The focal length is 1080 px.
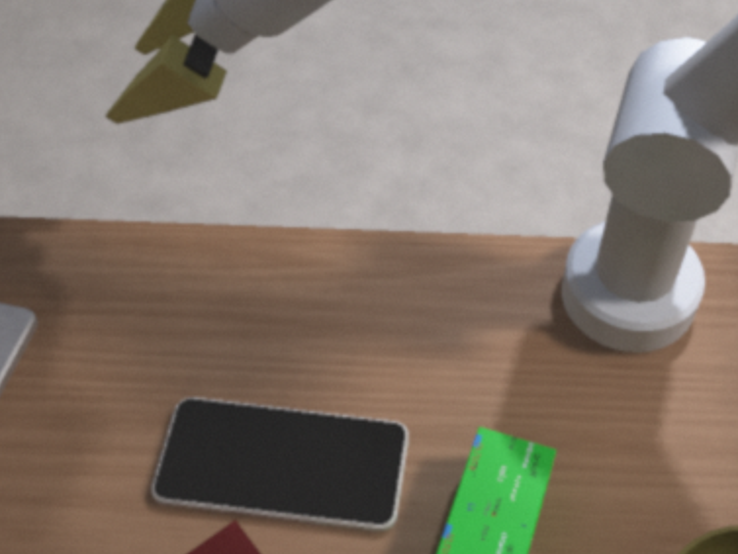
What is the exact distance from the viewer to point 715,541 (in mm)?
622

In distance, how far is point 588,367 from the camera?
73.8cm

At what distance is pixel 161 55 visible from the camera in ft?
2.17

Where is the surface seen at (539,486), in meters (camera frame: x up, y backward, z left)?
(-0.125, -0.643, -0.102)

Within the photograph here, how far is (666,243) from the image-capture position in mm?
672

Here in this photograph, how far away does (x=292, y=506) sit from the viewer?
2.221 ft

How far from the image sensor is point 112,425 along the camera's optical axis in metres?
0.72

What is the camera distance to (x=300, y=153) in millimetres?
1781

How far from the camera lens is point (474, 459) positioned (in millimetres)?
654

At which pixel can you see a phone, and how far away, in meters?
(282, 464), 0.693 meters
